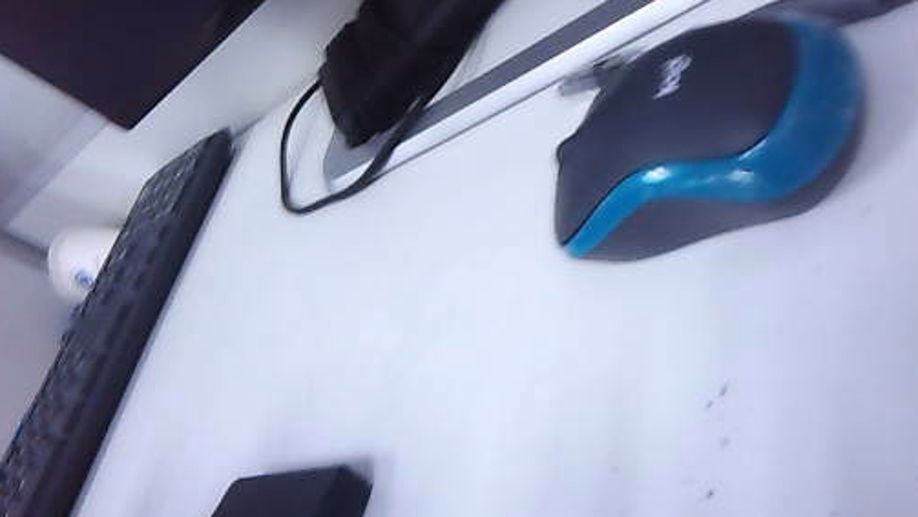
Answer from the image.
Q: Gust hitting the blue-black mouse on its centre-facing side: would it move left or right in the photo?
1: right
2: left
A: 1
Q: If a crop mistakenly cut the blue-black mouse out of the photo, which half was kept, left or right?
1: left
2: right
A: 1
